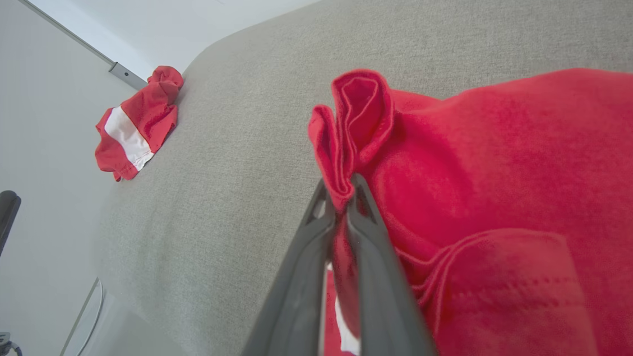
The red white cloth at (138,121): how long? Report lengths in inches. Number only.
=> 8.5
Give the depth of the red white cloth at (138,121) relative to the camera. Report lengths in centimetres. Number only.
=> 42.8
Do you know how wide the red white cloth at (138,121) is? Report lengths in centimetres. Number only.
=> 8.7
